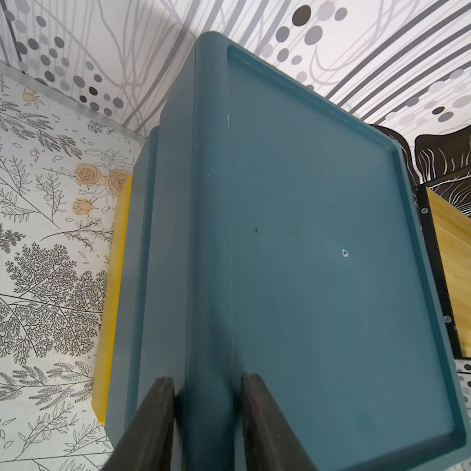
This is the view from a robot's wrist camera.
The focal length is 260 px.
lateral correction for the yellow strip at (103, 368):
Left.
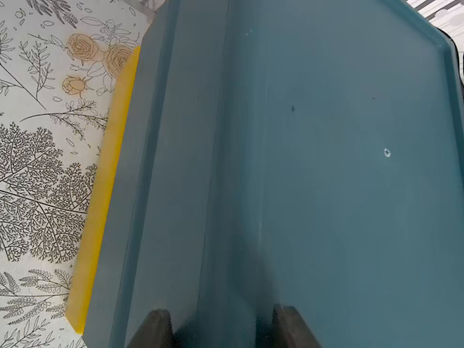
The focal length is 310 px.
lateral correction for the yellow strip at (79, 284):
Left.
